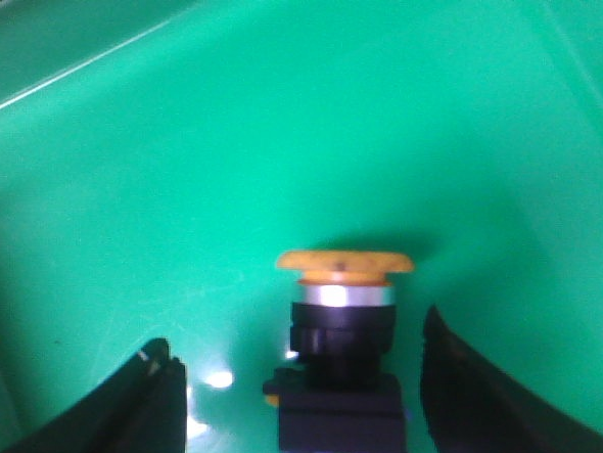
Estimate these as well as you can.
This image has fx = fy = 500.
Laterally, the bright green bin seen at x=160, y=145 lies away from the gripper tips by 0.045 metres left.
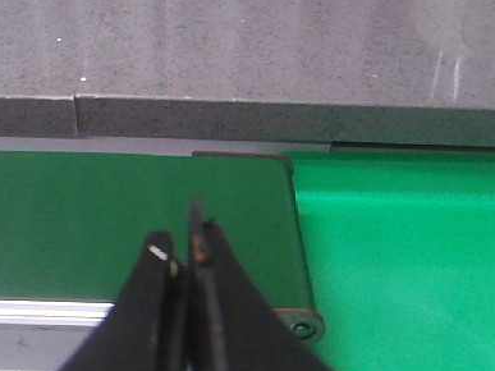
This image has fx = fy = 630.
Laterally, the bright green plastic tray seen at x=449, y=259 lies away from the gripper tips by 0.212 metres right.
